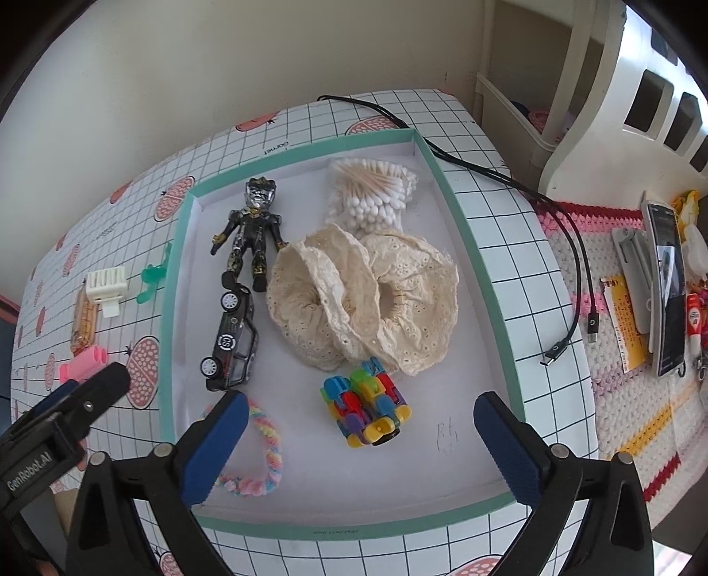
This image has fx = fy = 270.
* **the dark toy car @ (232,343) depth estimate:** 15.3 centimeters
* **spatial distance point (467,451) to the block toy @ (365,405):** 7.6 centimeters
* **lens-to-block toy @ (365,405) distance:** 13.0 centimeters
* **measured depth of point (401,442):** 15.0 centimeters
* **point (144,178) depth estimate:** 29.9 centimeters
